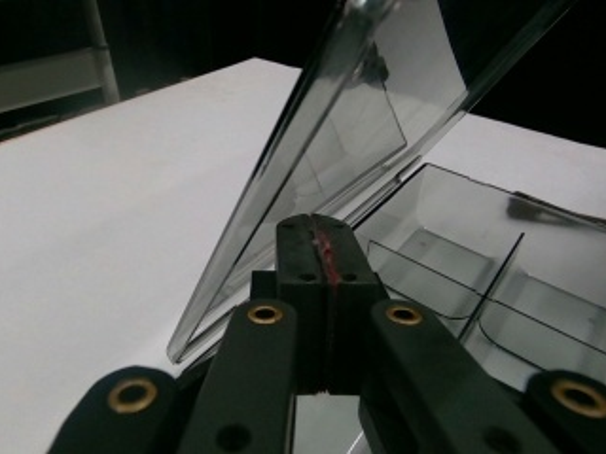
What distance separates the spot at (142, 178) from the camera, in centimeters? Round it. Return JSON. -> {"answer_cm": 30}
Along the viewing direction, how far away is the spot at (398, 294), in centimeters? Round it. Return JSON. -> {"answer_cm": 22}
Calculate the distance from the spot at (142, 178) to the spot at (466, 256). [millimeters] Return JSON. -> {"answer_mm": 227}
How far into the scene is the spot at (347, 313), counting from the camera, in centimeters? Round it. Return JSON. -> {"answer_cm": 8}
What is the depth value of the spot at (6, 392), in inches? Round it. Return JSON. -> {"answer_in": 6}
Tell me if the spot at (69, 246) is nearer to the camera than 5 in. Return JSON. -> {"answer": false}
